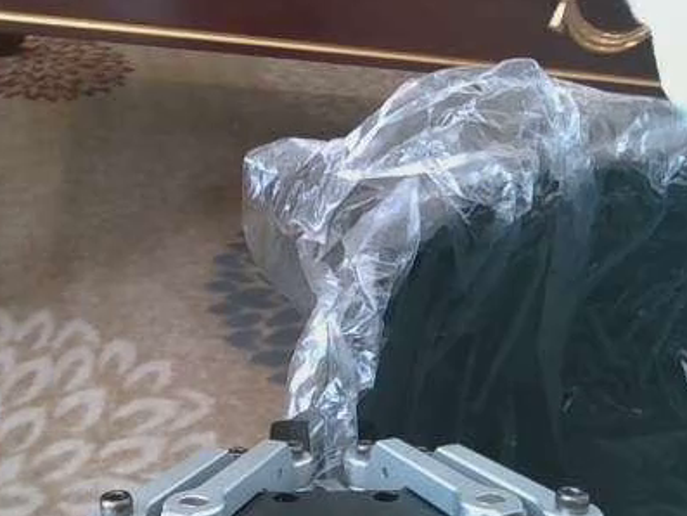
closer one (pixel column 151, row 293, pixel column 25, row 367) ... pixel column 25, row 367
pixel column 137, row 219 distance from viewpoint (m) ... 0.80
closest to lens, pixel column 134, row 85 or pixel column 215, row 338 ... pixel column 215, row 338
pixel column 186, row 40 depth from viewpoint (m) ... 0.49
